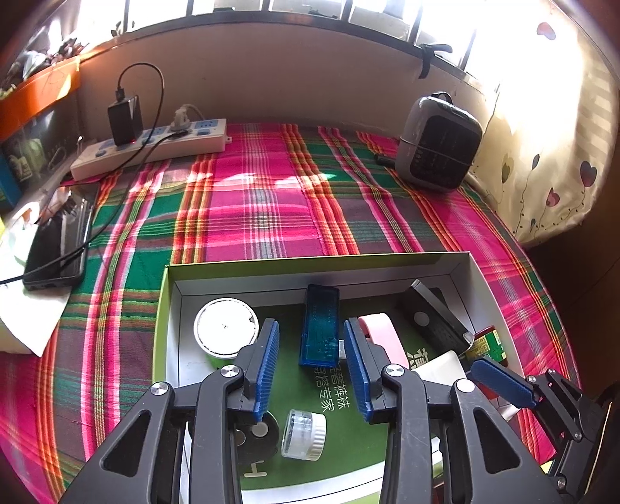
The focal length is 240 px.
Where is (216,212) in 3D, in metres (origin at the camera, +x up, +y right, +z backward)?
(0.047, -0.085, -0.204)

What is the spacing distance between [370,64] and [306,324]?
0.46 metres

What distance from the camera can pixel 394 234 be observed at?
0.773 ft

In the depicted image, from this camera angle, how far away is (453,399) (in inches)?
2.40

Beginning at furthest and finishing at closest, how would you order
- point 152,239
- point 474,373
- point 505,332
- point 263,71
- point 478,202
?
point 478,202 → point 263,71 → point 152,239 → point 505,332 → point 474,373

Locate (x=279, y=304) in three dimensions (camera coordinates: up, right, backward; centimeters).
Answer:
(-2.8, -2.0, -16.3)

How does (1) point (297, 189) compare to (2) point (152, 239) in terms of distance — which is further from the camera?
(1) point (297, 189)

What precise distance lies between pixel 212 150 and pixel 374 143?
0.930 ft

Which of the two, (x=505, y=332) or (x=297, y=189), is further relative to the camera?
(x=297, y=189)

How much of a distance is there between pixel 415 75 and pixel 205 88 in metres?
0.40

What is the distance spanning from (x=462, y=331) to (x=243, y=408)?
15.2cm

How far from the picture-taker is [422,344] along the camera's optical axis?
0.526 ft

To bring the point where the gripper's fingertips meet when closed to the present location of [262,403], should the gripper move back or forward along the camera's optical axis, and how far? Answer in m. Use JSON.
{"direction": "back", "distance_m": 0.058}

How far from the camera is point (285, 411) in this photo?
12.0 cm

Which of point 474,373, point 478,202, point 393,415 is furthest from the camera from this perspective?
point 478,202

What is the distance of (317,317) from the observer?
145 mm

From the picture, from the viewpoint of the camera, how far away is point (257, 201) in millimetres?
221

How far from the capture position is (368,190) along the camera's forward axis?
272 millimetres

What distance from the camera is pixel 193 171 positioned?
0.24 meters

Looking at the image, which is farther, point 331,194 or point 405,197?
point 405,197

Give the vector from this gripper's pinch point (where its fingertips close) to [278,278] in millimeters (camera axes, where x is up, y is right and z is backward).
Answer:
(25, -20, -25)

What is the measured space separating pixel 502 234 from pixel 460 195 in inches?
4.04

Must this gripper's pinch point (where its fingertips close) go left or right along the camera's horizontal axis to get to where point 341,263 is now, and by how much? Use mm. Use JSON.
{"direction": "right", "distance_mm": 22}

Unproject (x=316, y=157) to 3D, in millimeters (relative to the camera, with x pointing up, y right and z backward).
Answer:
(148, 9, -310)

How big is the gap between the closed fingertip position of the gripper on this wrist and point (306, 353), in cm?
1.7

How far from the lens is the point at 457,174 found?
0.932ft

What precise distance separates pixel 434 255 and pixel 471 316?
7.4 cm
